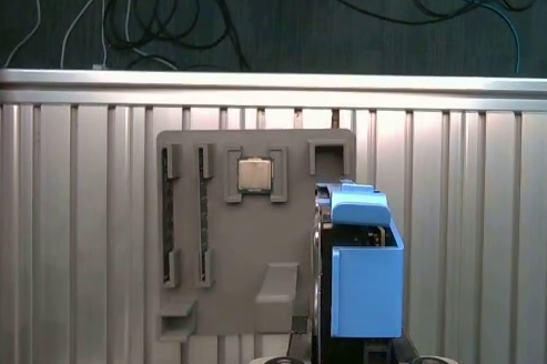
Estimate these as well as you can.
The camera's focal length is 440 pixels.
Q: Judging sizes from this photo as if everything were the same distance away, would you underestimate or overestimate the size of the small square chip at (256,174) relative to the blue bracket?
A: underestimate
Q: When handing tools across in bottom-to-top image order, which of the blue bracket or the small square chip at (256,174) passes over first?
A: the blue bracket
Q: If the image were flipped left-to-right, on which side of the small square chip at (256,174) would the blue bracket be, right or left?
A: left
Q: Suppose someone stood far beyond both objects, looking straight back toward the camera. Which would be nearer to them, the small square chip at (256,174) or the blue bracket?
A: the small square chip
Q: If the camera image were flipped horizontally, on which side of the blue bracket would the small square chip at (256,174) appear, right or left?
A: right
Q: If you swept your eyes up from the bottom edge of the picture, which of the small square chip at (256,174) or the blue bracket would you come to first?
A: the blue bracket
